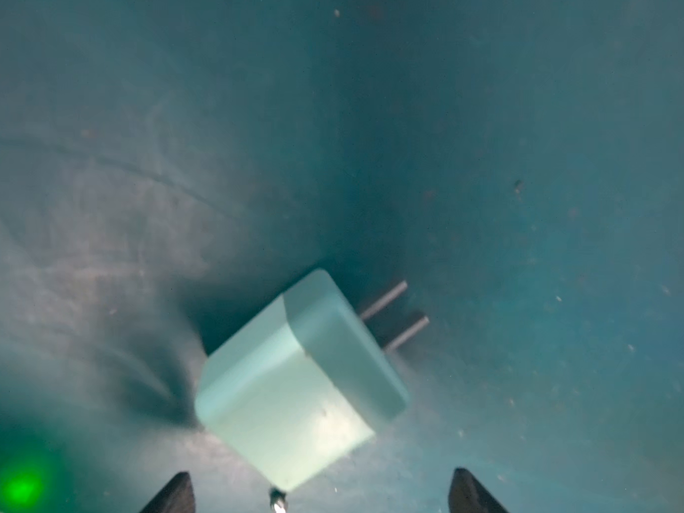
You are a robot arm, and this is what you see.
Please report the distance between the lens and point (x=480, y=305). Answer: Approx. 120 mm.
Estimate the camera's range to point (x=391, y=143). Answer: Approx. 96 mm.
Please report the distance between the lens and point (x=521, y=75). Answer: Approx. 99 mm.
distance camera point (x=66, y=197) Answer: Approx. 81 mm.
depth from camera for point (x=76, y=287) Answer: Approx. 87 mm.
